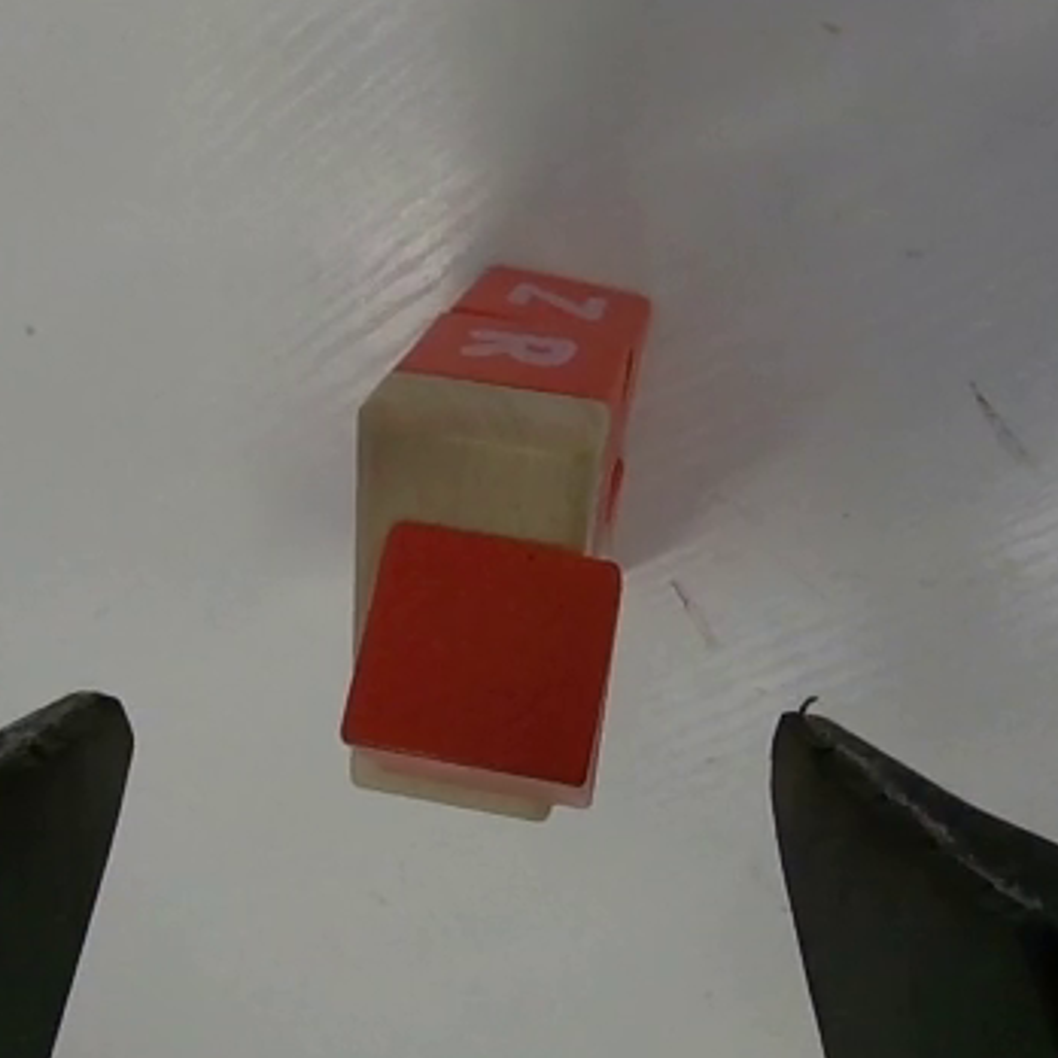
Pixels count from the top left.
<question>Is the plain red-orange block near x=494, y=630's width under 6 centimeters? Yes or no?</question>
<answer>yes</answer>
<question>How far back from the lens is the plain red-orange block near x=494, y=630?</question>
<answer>I'd estimate 14.7 centimeters.</answer>
